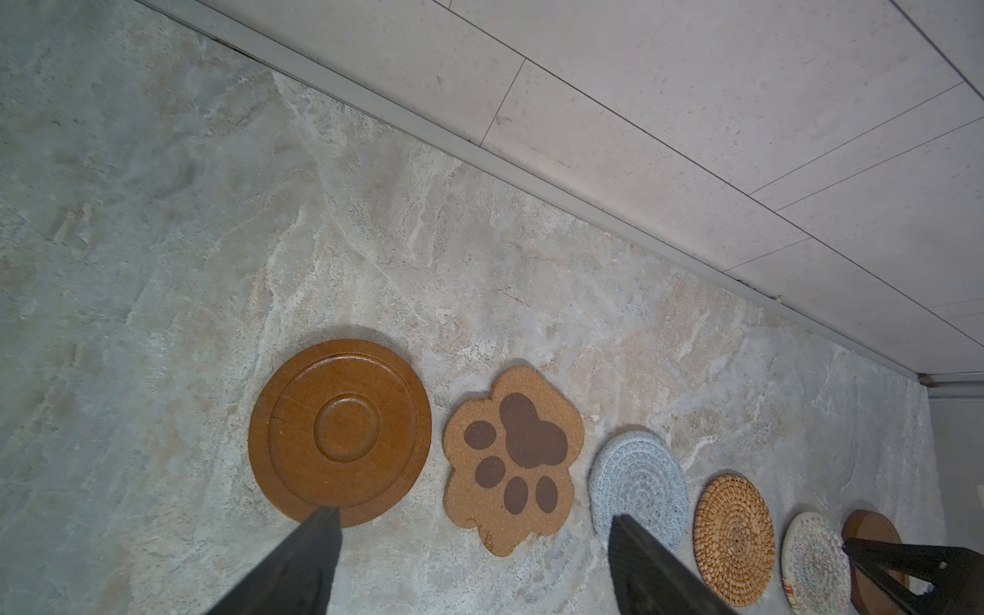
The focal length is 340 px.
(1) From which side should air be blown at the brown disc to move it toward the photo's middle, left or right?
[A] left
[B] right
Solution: [A]
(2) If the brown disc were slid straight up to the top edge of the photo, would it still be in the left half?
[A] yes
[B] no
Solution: [A]
